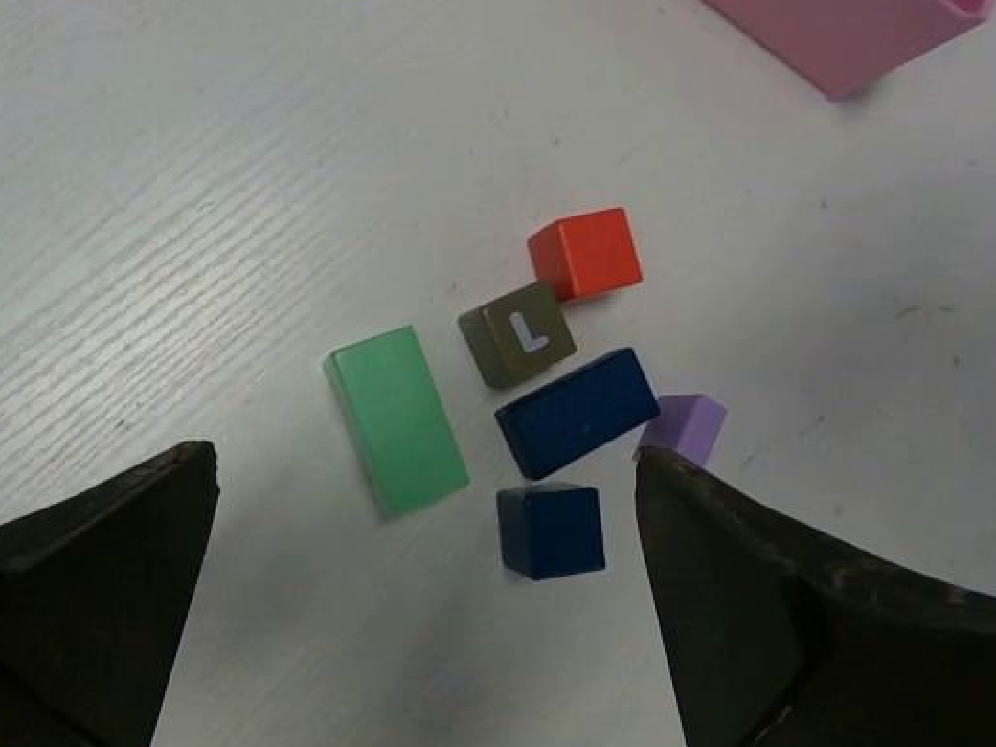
(1) After swapping the purple block at pixel <686, 426> with the green bar, is the purple block at pixel <686, 426> on the right or left side of the green bar, as seen by the camera?
Solution: left
(2) Rotate the picture so its left edge becomes the top. Is the purple block at pixel <686, 426> now below or above the green bar?
Solution: below
